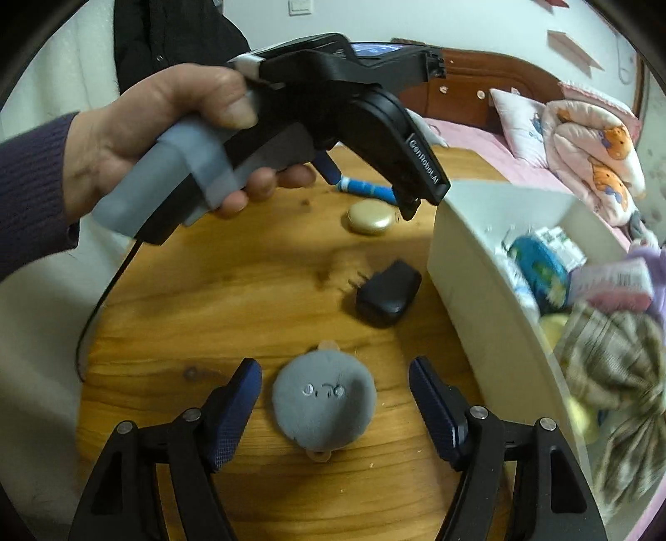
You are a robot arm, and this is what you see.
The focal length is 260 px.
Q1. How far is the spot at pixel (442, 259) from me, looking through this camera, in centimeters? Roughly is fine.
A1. 21 centimeters

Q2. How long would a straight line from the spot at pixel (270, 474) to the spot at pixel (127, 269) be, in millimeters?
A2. 310 millimeters

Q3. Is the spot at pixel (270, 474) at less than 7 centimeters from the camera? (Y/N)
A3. N

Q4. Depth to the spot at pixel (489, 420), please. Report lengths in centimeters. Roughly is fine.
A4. 7 centimeters

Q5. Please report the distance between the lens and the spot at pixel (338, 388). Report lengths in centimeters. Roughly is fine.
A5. 16 centimeters

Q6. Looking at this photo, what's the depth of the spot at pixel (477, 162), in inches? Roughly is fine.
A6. 16 inches

